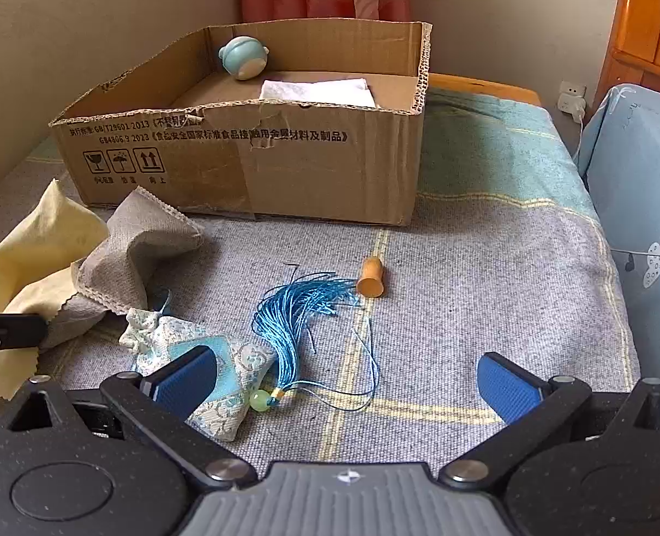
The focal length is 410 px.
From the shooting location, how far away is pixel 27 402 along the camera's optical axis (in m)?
0.068

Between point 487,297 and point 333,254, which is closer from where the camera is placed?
point 487,297

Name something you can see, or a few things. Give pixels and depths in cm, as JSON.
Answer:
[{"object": "blue patterned sachet", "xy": [248, 359], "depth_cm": 17.6}, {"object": "yellow cloth", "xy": [35, 255], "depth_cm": 20.4}, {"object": "blue tassel", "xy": [297, 315], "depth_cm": 20.4}]

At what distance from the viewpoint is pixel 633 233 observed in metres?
0.645

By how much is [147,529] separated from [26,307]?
208mm

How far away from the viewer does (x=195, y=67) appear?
394mm

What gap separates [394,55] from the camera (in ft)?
1.247

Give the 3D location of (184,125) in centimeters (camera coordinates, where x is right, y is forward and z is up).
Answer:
(-8.3, 21.0, 8.0)

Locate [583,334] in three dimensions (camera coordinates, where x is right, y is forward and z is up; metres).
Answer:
(0.130, 0.178, -0.035)

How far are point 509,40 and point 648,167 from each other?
0.611 metres

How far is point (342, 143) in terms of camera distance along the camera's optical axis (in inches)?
7.96

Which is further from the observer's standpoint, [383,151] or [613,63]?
[613,63]

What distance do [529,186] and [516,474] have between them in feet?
0.863

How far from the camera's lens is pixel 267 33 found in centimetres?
38.6

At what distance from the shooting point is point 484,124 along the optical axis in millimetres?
334

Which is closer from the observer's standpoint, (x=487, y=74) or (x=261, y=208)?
(x=261, y=208)

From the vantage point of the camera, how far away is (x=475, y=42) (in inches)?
39.88

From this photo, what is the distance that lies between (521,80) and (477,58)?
15.6cm
